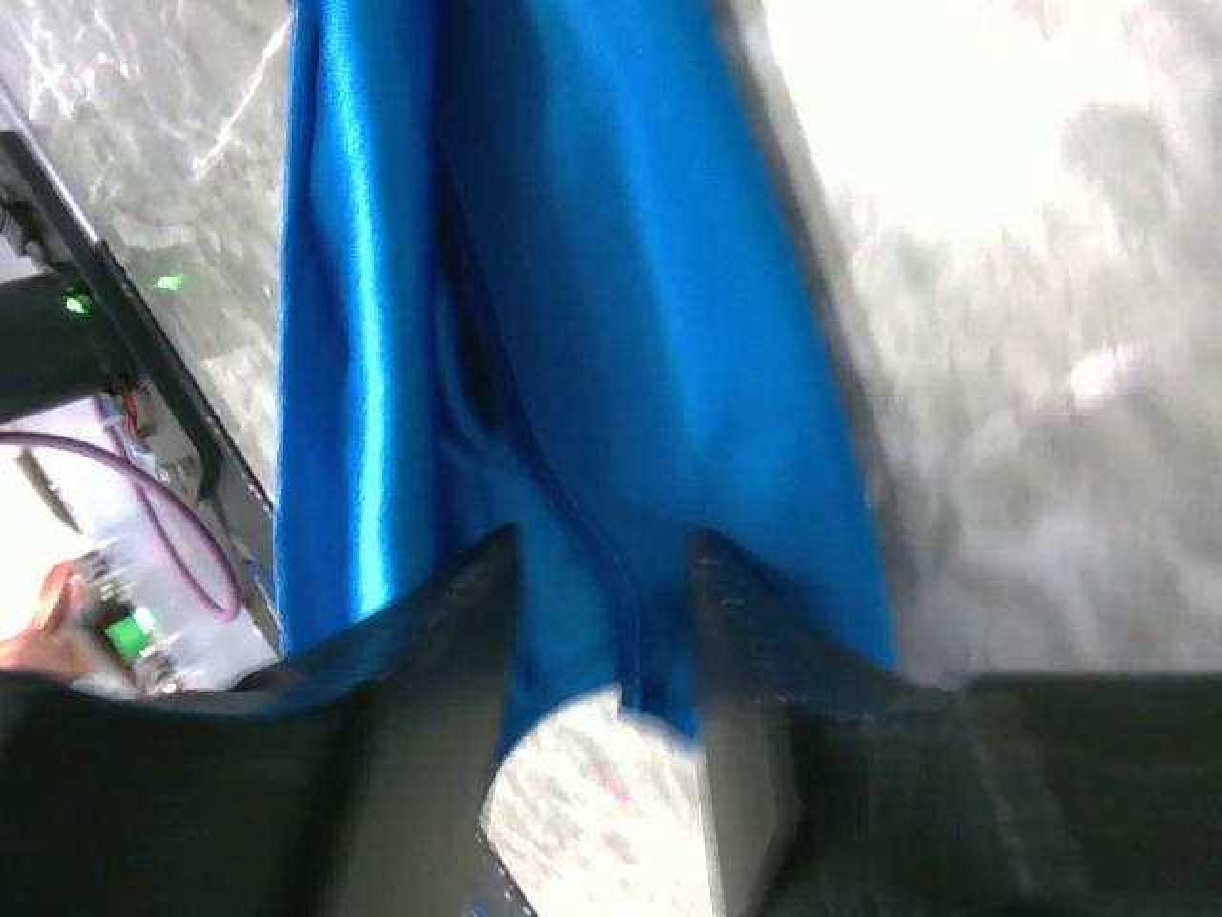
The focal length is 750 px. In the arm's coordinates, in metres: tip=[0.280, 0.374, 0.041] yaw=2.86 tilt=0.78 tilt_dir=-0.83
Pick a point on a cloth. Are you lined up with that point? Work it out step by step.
Cloth: pixel (548, 333)
Where the gripper would land, going straight down: (627, 529)
Offset right in the picture ~ -0.019 m
Offset up in the picture ~ 0.038 m
Picture right, in the arm's axes = (cos(yaw), sin(yaw)) = (cos(2.86), sin(2.86)) = (-0.961, 0.278)
Picture up, in the arm's axes = (-sin(yaw), cos(yaw)) = (-0.278, -0.961)
Move = offset right * picture right + offset up * picture up = -0.019 * (-0.961, 0.278) + 0.038 * (-0.278, -0.961) = (0.008, -0.042) m
New position = tip + move = (0.280, 0.374) + (0.008, -0.042) = (0.288, 0.332) m
Length of the move = sqrt(0.008**2 + (-0.042)**2) = 0.043 m
Lined up (within 0.02 m)? 0.043 >= 0.02, so no
